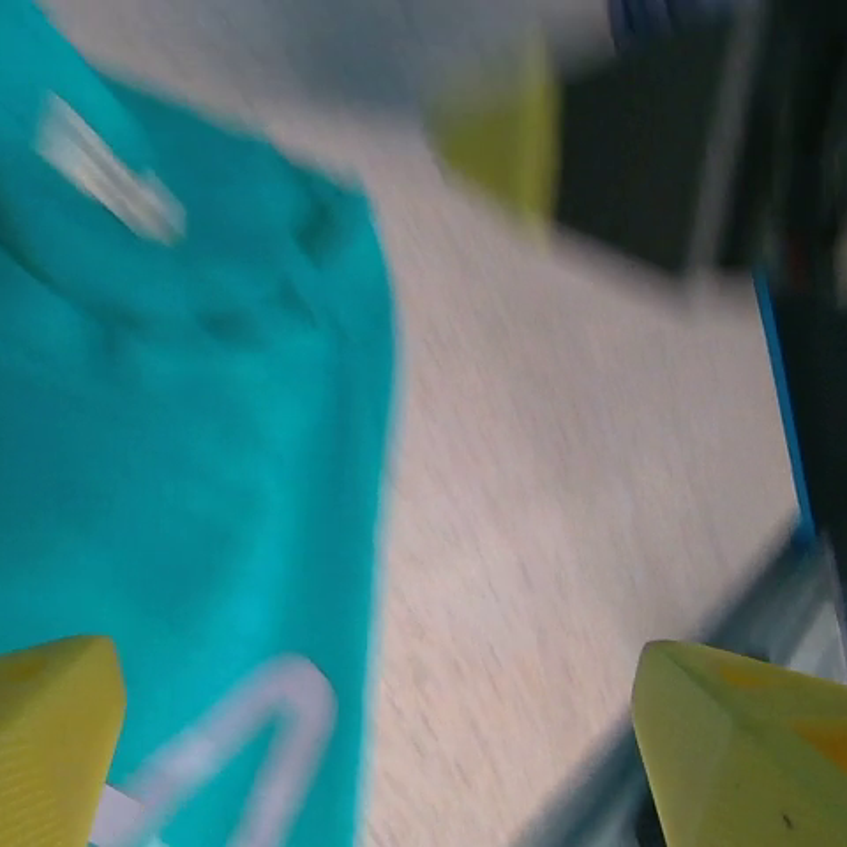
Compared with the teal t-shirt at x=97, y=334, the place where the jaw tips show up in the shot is lower.
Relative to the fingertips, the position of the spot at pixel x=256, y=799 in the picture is lower.
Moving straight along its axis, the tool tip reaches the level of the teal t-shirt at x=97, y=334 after 10 centimetres.
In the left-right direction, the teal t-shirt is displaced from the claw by 7 centimetres to the left.
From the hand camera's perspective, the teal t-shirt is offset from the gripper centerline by 1 centimetre up.
